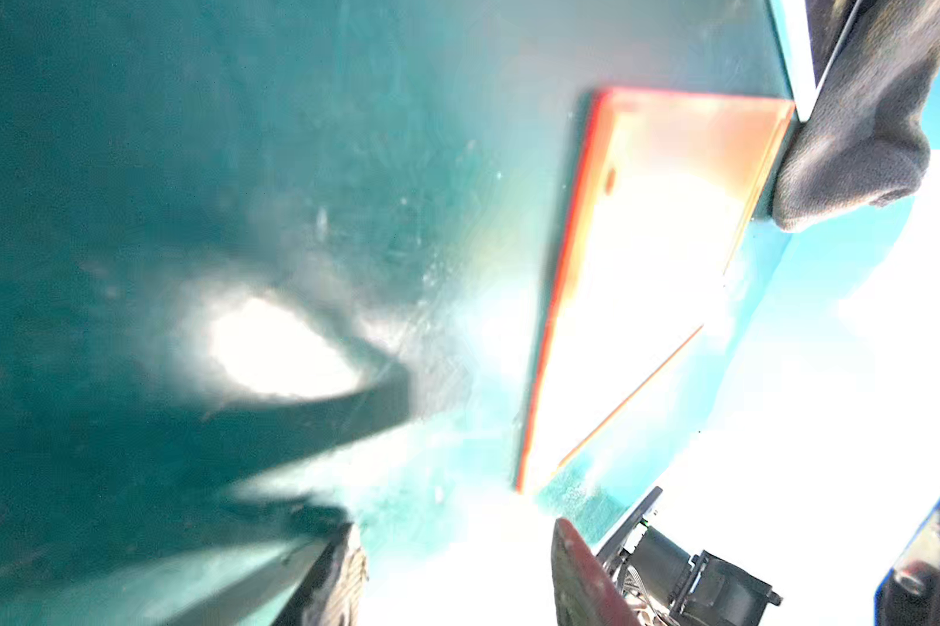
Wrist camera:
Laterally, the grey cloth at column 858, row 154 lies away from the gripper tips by 10.8 inches right.
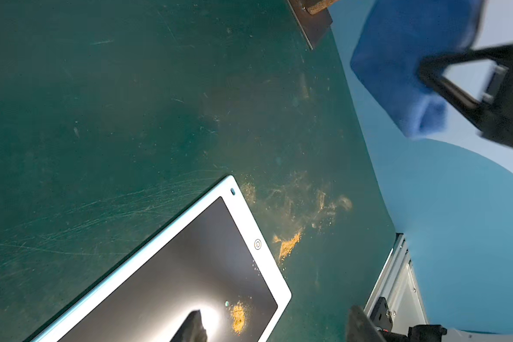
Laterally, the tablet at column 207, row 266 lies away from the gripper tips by 2.9 inches left.
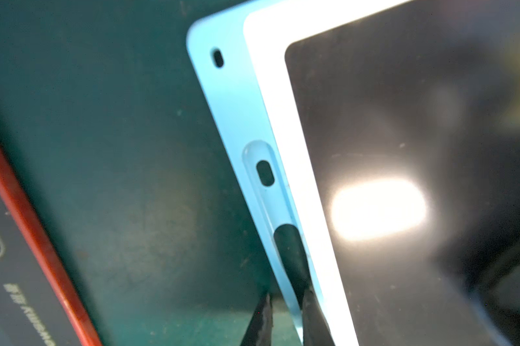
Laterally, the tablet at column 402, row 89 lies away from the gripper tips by 1.4 inches right.
